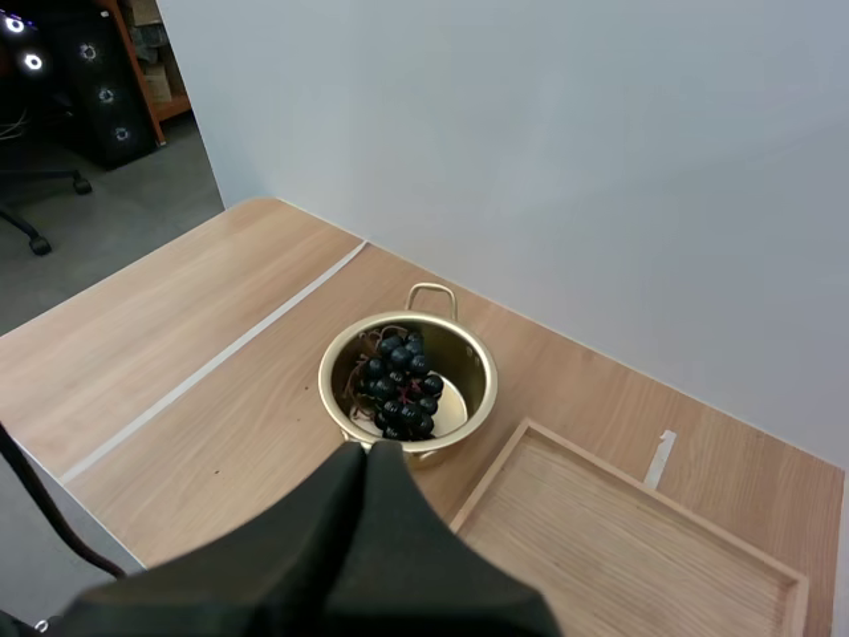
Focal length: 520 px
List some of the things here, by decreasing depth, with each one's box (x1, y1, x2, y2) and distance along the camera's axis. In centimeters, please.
1. wooden shelf: [155, 96, 191, 122], 249.3 cm
2. cardboard box: [143, 62, 172, 104], 241.0 cm
3. black computer tower: [4, 1, 157, 167], 203.1 cm
4. black office chair: [0, 170, 93, 256], 174.2 cm
5. gold metal pot: [318, 283, 497, 460], 52.7 cm
6. black grape bunch: [345, 325, 444, 442], 49.1 cm
7. wooden tray: [451, 421, 808, 637], 43.3 cm

